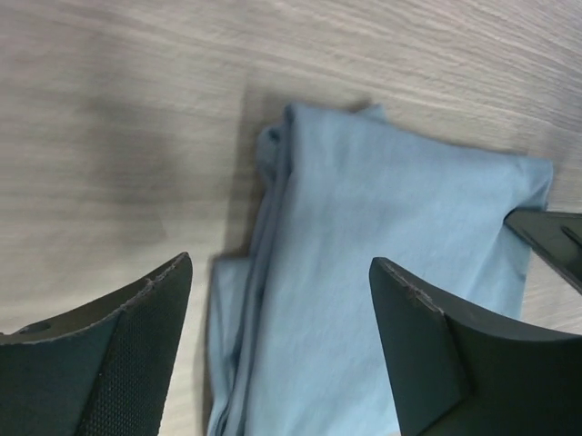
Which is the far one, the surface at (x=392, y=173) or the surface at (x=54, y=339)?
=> surface at (x=392, y=173)
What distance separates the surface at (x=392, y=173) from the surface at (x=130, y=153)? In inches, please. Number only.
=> 5.3
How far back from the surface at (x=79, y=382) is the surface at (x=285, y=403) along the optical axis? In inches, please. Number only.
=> 5.2
